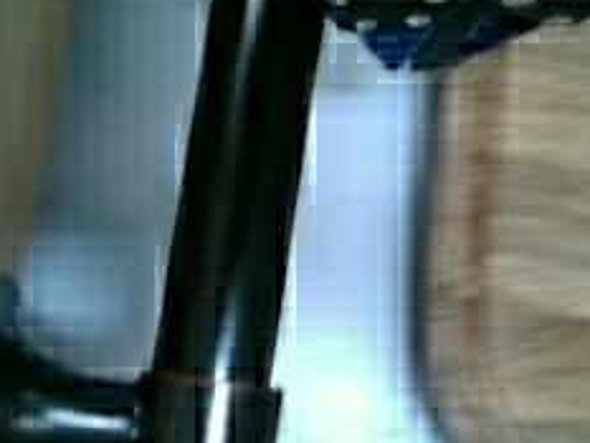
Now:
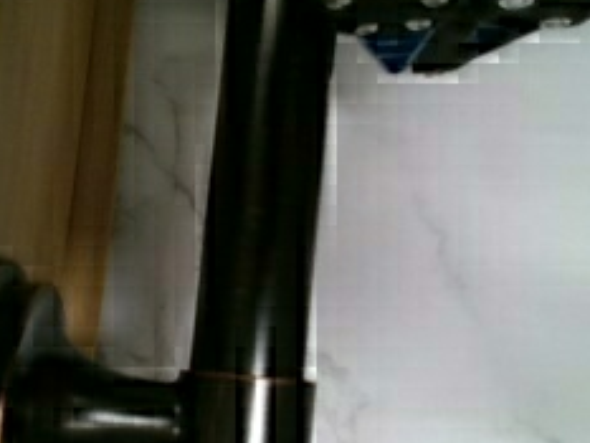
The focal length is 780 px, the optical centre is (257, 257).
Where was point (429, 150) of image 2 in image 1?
[165, 116]
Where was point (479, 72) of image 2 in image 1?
hidden
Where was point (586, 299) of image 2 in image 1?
[318, 274]
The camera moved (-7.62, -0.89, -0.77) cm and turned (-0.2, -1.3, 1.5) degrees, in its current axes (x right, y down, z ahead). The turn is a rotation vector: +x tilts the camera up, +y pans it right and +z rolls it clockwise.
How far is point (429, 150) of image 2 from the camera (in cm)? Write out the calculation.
Same point in image 1: (165, 116)
Lens distortion: small
Without the rotation = (165, 116) rotated by (0.2, 1.3, -1.5) degrees = (179, 116)
Disparity in x = 179 - 429 = -250 px
Pixels from centre = 179 - 257 = -78 px
Depth = (focal length · move right - pixels from centre · move ahead) / disparity = (780 · (-7.62) - (-78) · (-0.77)) / (-250) = (-5943.6 - 60.06) / (-250) = -6003.66 / (-250) = 24.0 cm
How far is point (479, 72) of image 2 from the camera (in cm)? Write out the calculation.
Same point in image 1: hidden, so can't triangulate
Estimated depth ≈ 24.4 cm
